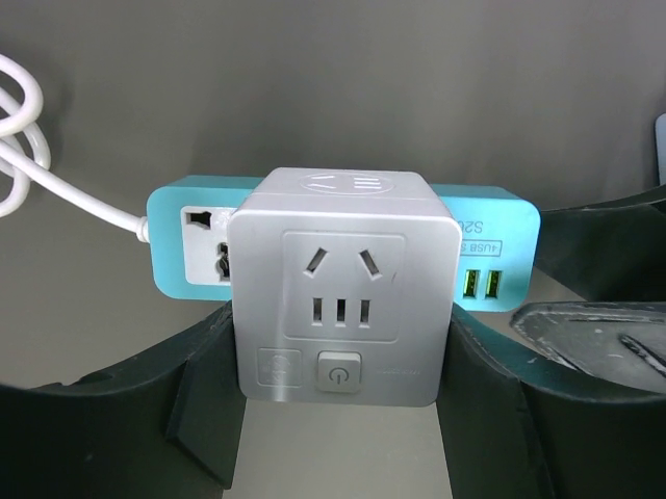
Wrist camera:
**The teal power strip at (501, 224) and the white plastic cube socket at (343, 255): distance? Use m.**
approx. 0.088 m

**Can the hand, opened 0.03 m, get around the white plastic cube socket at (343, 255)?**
no

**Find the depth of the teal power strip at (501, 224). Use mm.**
approx. 165 mm

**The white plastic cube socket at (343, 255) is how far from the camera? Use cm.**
approx. 10.6 cm

